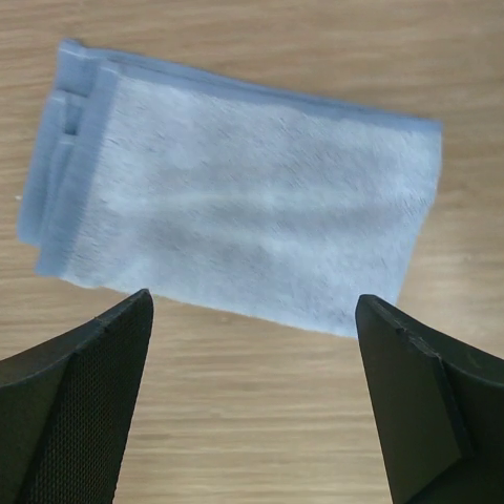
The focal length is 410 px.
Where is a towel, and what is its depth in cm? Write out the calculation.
Position in the image: (202, 188)
Edge pixels: (33, 154), (415, 238)
Size in the image = √((415 − 33)² + (238 − 154)²) = 391 px
True size ≈ 25.6 cm
Depth = focal length × true size ÷ size in the image = 410 × 25.6 ÷ 391 = 26.8 cm
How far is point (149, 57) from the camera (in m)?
0.256
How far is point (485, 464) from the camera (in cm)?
6.8
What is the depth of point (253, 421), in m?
0.299
